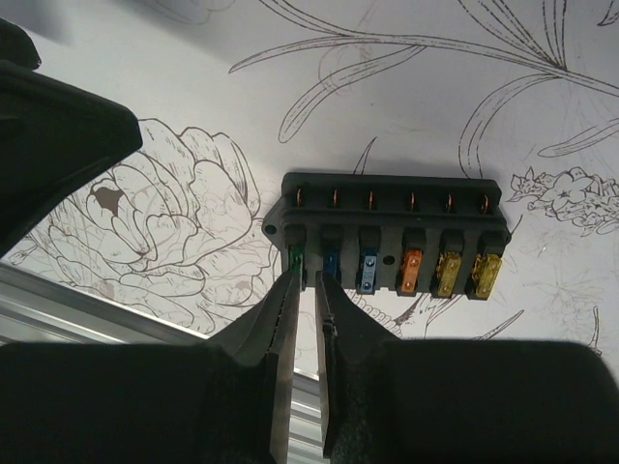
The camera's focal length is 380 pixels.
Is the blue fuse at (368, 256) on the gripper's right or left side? right
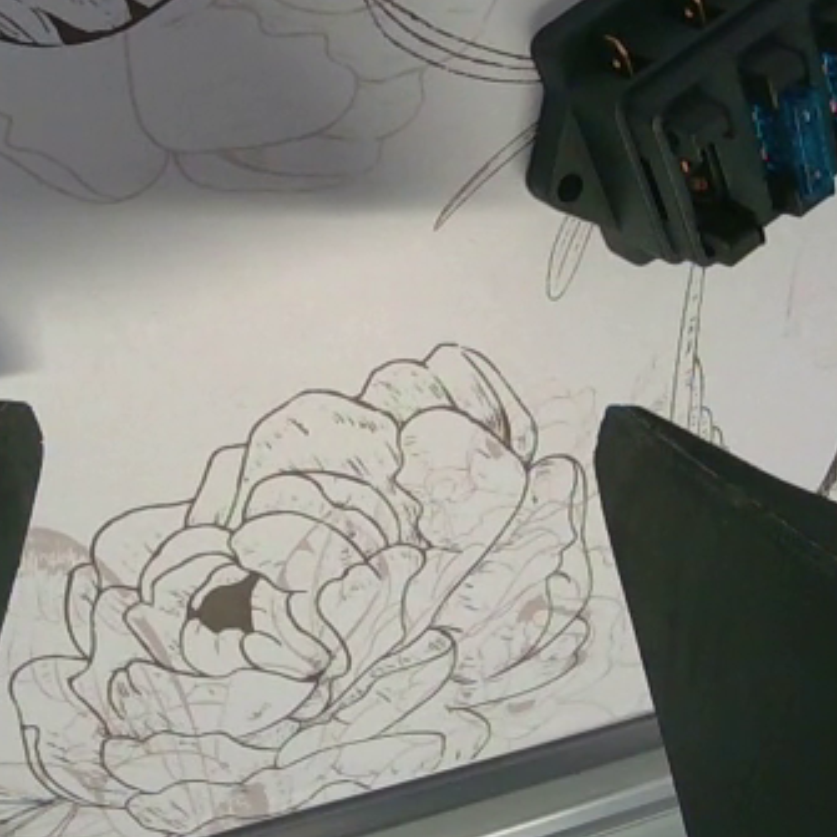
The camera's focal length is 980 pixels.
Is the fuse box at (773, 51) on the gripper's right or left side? right
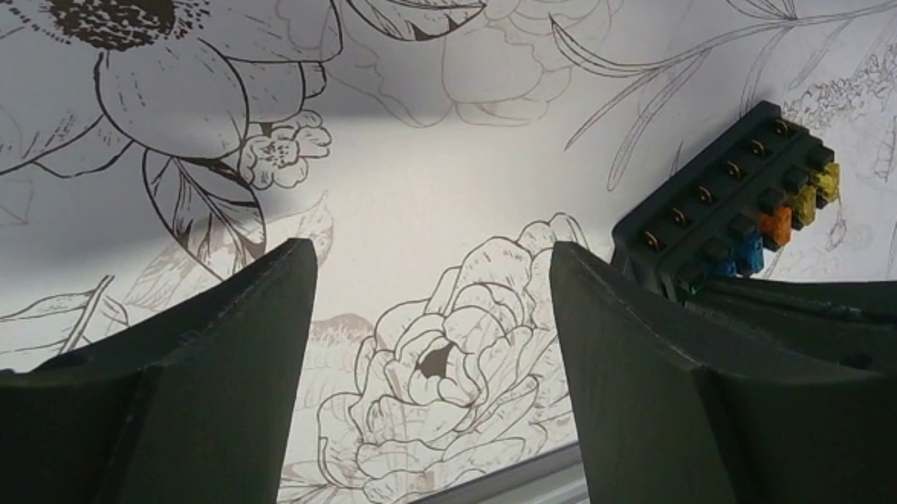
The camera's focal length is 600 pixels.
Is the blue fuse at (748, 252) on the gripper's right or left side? right
